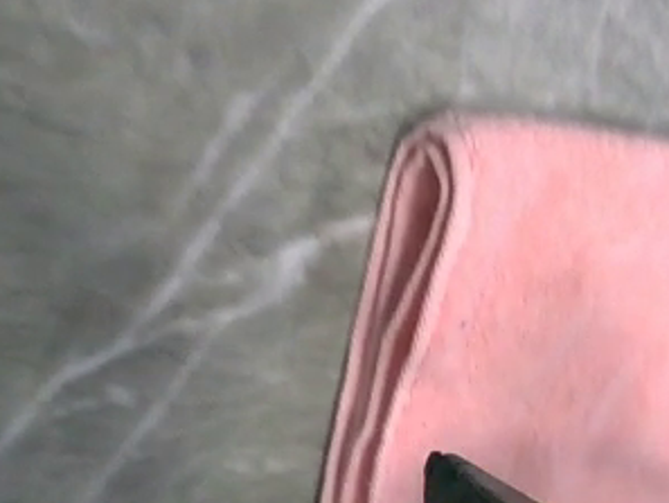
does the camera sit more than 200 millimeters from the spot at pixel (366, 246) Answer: yep
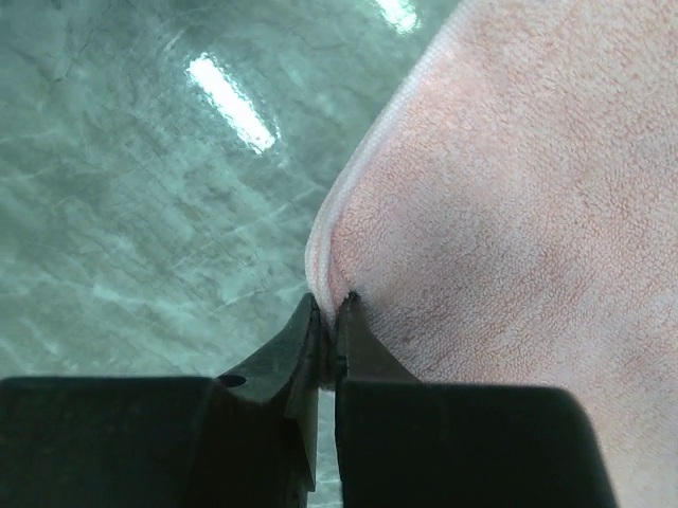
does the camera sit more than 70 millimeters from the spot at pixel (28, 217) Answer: yep
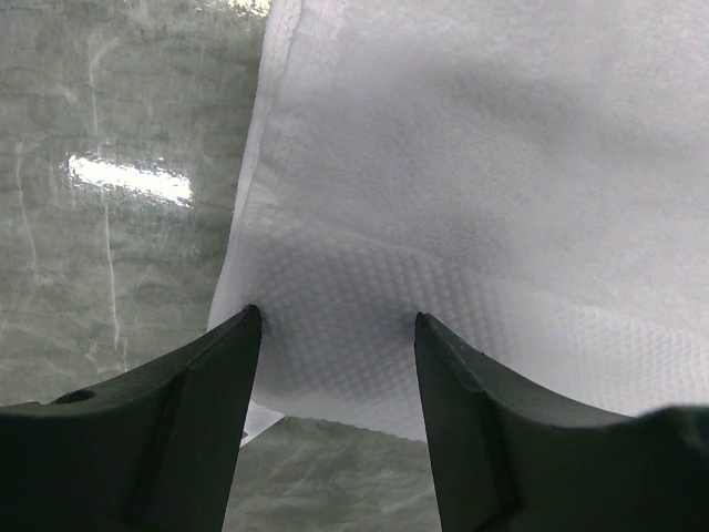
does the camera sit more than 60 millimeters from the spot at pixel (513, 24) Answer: yep
